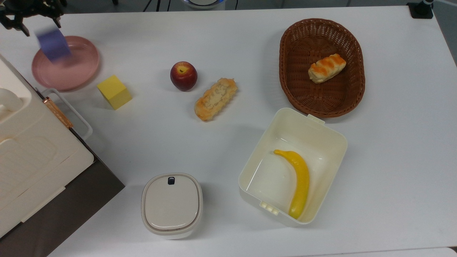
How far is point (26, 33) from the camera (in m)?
0.826
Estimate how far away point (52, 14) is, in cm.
80.4
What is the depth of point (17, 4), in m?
0.709
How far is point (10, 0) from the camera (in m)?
0.694
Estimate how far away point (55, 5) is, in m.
0.780
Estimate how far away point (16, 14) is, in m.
0.762
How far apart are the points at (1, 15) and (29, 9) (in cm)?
6.2
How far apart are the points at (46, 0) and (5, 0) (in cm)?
9.2
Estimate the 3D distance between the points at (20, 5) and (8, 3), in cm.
2.2
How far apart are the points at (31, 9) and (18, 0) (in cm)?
5.4
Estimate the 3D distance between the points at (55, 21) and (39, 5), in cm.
6.4
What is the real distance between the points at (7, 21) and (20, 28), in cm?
3.6
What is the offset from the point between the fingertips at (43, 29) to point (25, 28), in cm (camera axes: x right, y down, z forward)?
-3.4, 0.4, -2.2
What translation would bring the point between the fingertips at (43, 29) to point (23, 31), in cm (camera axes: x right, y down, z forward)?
-3.3, 1.6, -3.1
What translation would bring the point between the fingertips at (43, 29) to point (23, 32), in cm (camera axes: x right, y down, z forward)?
-3.8, 1.6, -2.4
